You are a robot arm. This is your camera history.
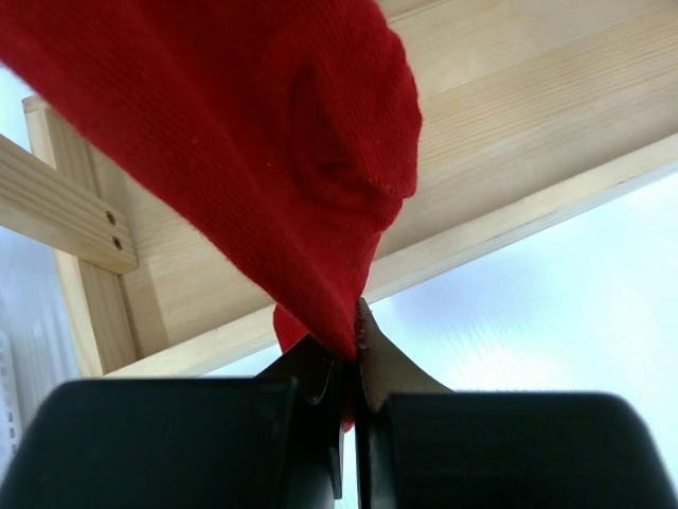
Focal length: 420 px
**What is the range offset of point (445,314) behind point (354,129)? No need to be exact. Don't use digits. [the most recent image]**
two hundred one millimetres

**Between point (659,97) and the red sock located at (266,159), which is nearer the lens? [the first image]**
the red sock located at (266,159)

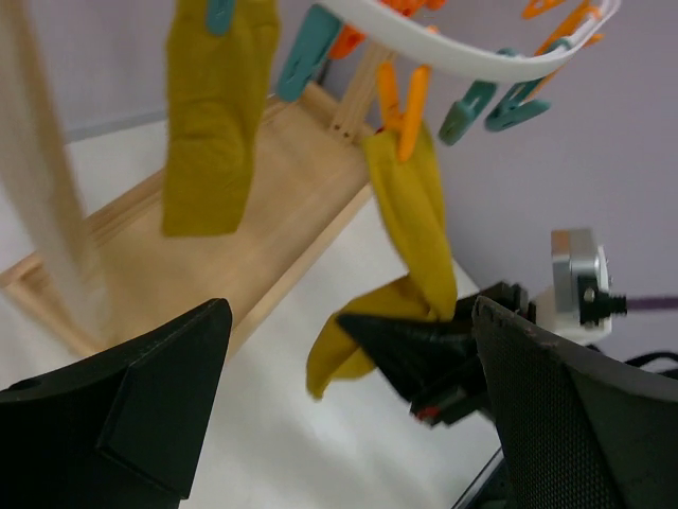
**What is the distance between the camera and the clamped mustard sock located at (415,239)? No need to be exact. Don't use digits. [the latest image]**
two hundred sixty-three millimetres

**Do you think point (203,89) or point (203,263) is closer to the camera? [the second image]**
point (203,89)

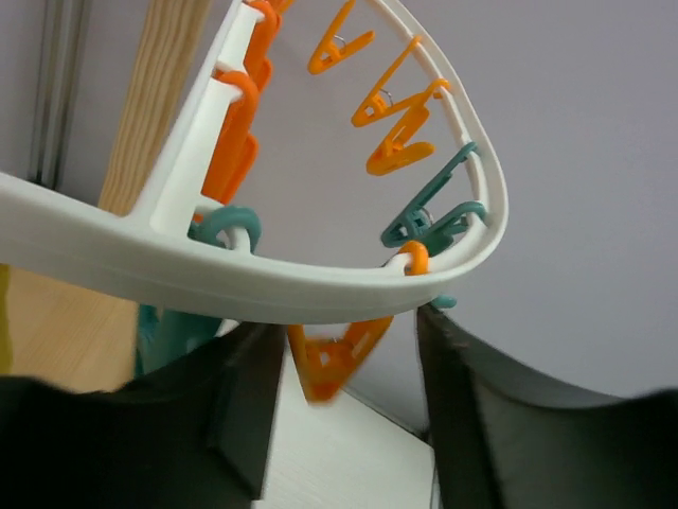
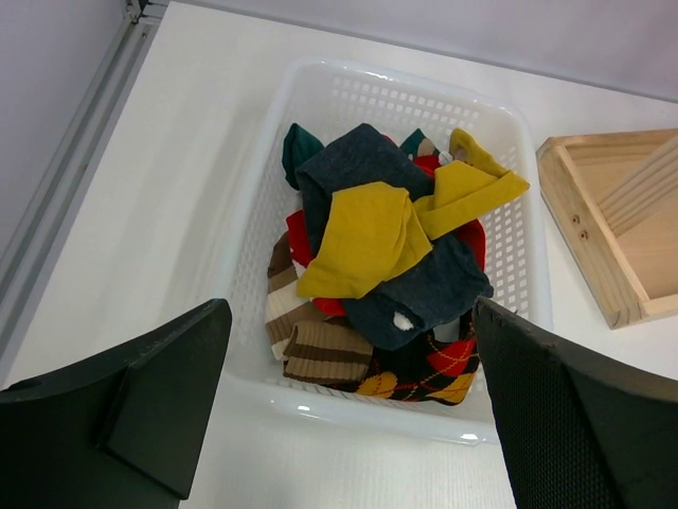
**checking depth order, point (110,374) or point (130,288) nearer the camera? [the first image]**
point (110,374)

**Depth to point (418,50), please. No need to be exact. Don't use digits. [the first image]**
three hundred fifty-five millimetres

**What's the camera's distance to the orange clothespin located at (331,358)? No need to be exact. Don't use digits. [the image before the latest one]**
one hundred thirty-five millimetres

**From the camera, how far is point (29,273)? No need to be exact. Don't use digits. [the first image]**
three hundred twenty-five millimetres

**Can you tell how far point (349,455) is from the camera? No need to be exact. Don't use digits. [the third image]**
five hundred fifty-two millimetres

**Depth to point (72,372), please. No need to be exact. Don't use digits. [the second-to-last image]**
four hundred forty-one millimetres

